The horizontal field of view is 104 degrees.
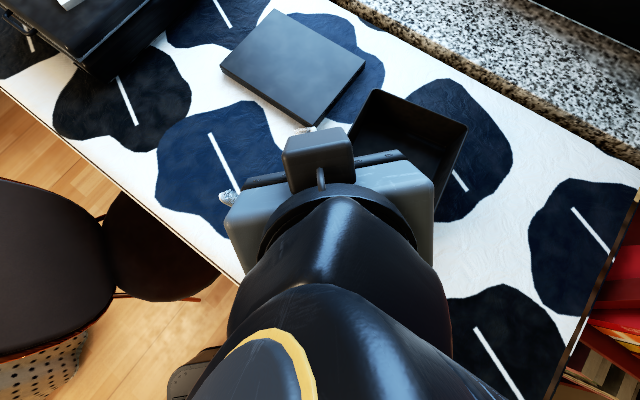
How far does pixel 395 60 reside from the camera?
1.805ft

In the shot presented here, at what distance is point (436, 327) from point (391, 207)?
0.04 m

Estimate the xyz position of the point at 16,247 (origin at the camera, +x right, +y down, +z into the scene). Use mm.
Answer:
(-660, 103, 546)

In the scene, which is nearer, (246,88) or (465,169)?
(465,169)

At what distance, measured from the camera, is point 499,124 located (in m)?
0.51

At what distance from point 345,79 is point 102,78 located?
0.51 m

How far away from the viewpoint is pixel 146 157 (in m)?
0.51

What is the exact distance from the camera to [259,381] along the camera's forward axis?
3.6cm

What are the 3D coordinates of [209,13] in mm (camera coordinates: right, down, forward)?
(-261, -441, 593)

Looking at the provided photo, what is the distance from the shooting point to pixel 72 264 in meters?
0.64

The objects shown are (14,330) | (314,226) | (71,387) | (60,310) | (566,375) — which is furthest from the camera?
(71,387)

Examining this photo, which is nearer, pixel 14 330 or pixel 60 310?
pixel 14 330

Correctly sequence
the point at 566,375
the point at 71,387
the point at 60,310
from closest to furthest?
the point at 60,310 → the point at 566,375 → the point at 71,387

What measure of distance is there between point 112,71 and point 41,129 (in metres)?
1.40

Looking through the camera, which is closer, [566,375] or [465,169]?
[465,169]

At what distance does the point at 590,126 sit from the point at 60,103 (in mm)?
1084

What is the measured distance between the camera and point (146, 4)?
20.55 inches

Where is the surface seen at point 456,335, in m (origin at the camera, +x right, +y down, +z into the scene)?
(0.226, 0.224, 0.415)

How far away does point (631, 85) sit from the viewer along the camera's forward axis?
0.50 meters

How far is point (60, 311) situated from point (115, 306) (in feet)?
2.38

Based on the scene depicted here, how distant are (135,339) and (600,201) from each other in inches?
63.68

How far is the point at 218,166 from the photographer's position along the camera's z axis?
0.50m

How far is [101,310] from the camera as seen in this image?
67.0cm
